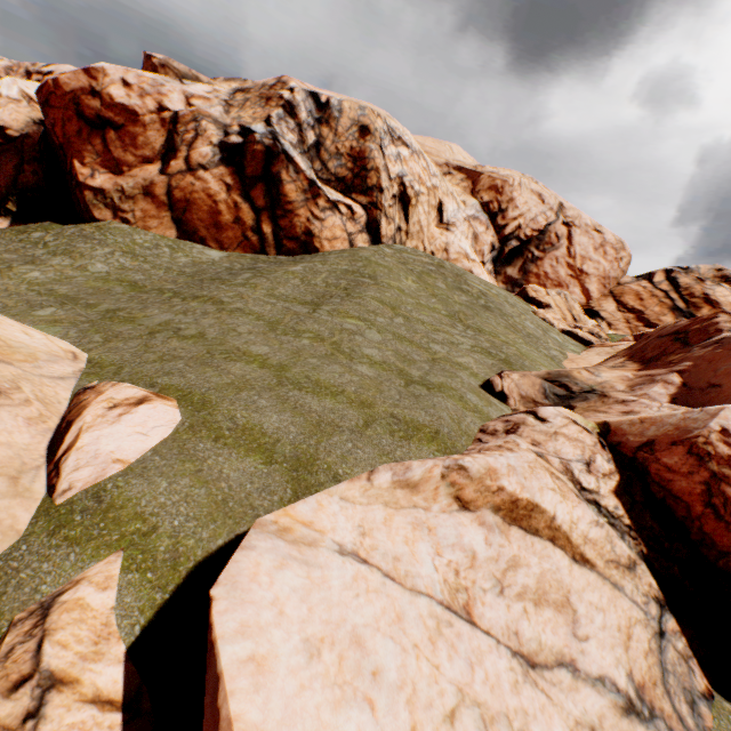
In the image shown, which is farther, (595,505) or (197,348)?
(197,348)

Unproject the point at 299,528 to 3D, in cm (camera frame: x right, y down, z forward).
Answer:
(-100, 248, 557)

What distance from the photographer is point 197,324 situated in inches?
563

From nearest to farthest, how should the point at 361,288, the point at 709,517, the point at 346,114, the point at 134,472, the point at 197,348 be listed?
the point at 134,472
the point at 709,517
the point at 197,348
the point at 361,288
the point at 346,114

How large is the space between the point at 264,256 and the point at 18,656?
89.6 ft

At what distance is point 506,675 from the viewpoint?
5.04m

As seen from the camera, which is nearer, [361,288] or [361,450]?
[361,450]

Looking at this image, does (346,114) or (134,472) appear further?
(346,114)

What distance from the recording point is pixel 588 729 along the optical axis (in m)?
5.07

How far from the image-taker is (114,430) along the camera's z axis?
7.59 metres

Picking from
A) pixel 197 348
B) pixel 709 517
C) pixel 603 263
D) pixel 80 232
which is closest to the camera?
pixel 709 517

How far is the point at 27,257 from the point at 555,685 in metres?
28.8

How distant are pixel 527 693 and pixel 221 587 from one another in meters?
4.39

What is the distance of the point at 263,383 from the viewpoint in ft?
35.3

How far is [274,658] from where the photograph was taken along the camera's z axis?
380 cm

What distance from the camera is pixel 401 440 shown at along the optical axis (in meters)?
9.40

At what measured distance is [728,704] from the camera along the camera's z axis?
21.0 feet

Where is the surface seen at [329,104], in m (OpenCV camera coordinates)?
(-2.93, -21.29, 29.81)

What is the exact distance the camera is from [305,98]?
29391 millimetres

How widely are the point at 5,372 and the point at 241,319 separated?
7.82 meters

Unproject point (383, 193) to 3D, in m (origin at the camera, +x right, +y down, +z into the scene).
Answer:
(1.50, -14.60, 31.05)

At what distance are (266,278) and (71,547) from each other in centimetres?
1765

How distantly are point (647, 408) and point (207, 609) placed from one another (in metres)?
12.4
